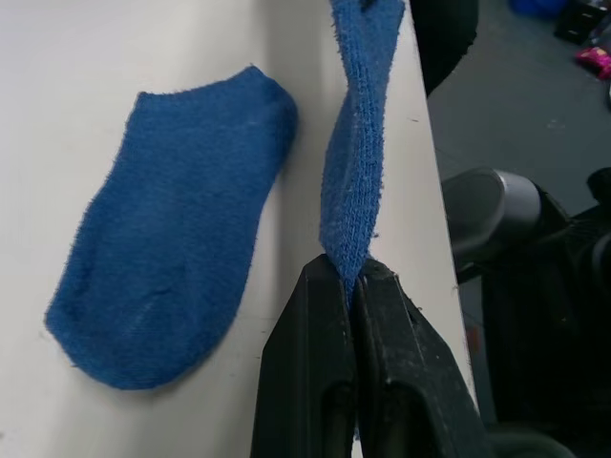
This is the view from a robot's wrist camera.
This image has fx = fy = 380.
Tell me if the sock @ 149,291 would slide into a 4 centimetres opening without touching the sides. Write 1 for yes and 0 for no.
0
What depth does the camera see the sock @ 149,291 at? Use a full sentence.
The sock @ 149,291 has a depth from the camera of 13.9 centimetres.
